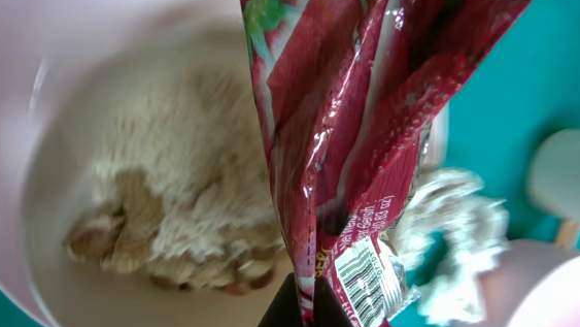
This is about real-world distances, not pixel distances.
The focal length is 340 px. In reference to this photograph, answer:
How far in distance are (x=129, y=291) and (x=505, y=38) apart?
9.03 inches

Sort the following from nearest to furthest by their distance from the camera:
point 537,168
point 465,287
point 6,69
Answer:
point 6,69
point 465,287
point 537,168

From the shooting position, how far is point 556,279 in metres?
0.19

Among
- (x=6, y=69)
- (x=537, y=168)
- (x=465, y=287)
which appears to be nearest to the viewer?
(x=6, y=69)

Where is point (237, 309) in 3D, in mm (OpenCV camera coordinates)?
(-21, 59, 136)

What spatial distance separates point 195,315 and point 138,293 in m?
0.02

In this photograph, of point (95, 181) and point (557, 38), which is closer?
point (95, 181)

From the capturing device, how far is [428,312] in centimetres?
19.9

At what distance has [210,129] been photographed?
0.403ft

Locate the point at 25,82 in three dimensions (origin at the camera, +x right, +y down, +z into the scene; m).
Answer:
(-0.083, -0.025, 0.109)

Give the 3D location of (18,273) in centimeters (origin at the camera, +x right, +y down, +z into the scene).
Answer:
(-8.9, 3.6, 11.3)

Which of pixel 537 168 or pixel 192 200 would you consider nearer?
pixel 192 200

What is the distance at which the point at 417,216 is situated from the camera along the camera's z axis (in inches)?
6.20

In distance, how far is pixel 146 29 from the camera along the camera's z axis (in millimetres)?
122

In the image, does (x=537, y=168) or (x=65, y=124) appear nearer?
(x=65, y=124)

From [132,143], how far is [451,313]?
19.5 cm

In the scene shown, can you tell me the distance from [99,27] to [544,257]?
10.08 inches

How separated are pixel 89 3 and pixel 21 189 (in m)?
0.06

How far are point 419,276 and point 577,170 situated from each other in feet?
0.38

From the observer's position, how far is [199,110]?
12.2cm

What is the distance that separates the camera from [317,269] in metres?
0.08

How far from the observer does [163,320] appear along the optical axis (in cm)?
12.1

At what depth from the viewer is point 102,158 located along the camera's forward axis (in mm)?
113
